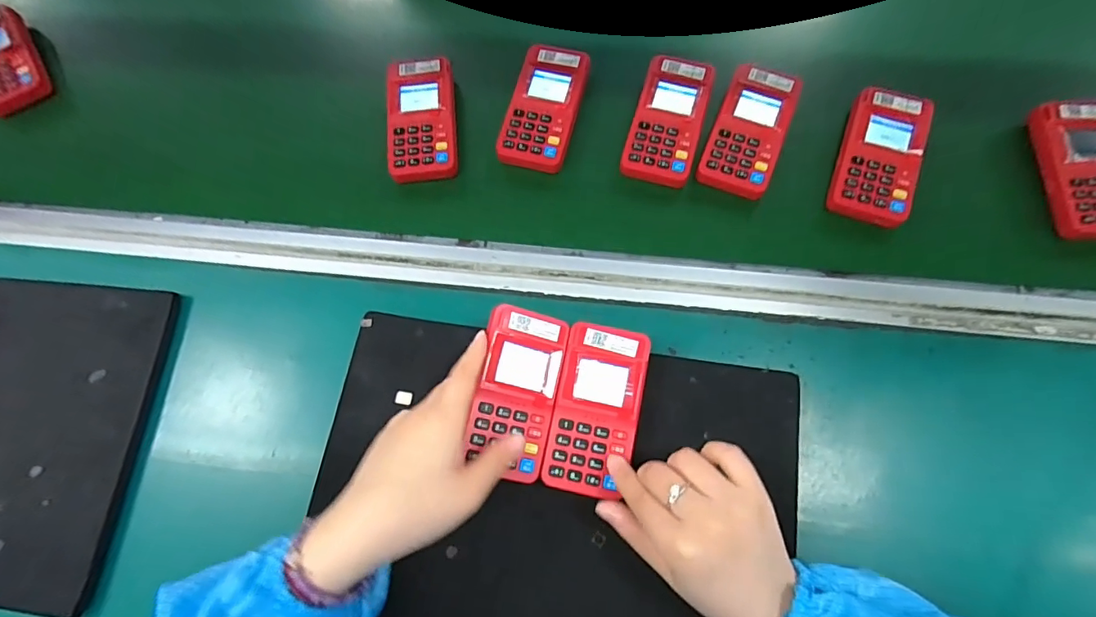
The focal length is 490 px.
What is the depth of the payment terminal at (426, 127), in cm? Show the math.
Opposite edges: (417, 60), (423, 182)
Real span ≈ 11.5 cm
Span in the image = √((423 − 417)² + (182 − 60)²) = 122 px
Depth = focal length × real span ÷ span in the image = 490 × 11.5 ÷ 122 = 46.2 cm
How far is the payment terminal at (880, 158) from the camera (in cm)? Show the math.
Opposite edges: (896, 91), (864, 222)
Real span ≈ 11.7 cm
Span in the image = √((896 − 864)² + (222 − 91)²) = 135 px
Depth = focal length × real span ÷ span in the image = 490 × 11.7 ÷ 135 = 42.5 cm
